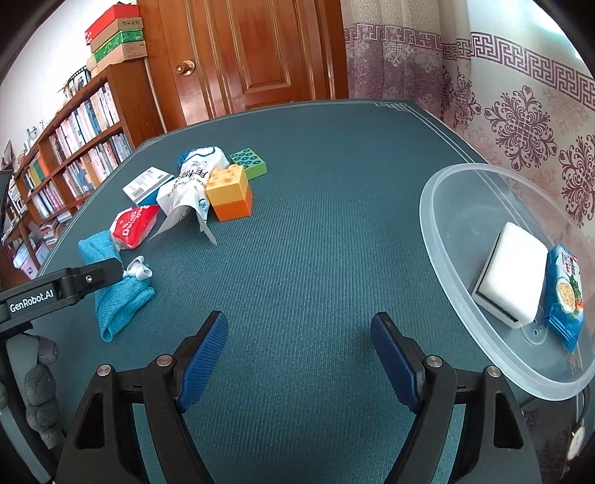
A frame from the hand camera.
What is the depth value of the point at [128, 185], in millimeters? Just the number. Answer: 275
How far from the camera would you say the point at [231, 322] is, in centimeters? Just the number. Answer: 13.9
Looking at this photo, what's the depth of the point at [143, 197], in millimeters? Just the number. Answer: 235
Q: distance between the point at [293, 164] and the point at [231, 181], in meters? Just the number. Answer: 0.108
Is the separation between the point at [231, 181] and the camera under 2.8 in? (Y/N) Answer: N
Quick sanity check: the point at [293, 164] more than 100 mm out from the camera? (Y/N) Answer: Y
